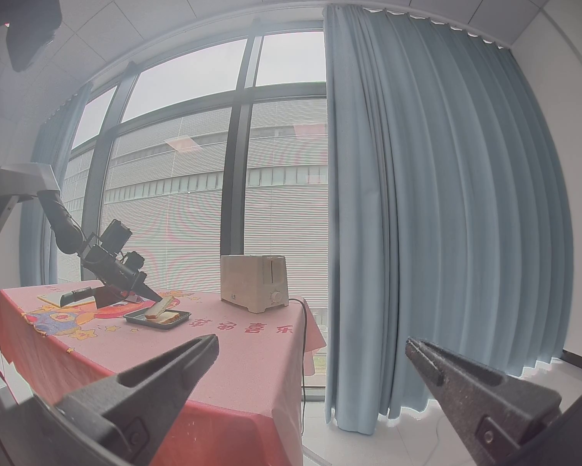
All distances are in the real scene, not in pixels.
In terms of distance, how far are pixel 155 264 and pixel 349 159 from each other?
137.7 centimetres

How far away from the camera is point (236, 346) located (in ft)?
1.09

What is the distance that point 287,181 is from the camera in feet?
3.75

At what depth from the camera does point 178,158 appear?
4.253 feet

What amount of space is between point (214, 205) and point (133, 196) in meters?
0.77

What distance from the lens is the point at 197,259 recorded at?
1202 millimetres

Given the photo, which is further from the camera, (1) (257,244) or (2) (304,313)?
(1) (257,244)

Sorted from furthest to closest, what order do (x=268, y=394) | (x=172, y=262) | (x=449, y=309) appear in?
(x=172, y=262) > (x=449, y=309) > (x=268, y=394)

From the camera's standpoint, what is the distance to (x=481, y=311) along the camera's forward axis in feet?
2.44

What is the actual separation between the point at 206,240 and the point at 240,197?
332 millimetres

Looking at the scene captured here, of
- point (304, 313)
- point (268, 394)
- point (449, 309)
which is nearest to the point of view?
point (268, 394)

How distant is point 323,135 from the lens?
1.13m

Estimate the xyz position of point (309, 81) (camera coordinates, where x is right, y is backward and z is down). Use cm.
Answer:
(9.9, -118.8, -104.2)

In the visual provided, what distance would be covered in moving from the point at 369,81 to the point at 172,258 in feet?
5.25

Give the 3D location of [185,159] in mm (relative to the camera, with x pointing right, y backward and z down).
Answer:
(-730, -1283, -506)

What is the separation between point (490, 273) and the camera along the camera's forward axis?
746 millimetres

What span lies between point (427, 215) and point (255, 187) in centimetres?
93.7

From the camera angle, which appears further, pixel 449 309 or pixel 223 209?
pixel 223 209

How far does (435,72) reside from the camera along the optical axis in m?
0.87

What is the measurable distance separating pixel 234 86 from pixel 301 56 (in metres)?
0.55

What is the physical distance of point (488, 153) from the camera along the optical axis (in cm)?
78.7

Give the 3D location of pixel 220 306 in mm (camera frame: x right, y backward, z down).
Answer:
(-224, -601, 228)

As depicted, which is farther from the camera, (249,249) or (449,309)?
(249,249)
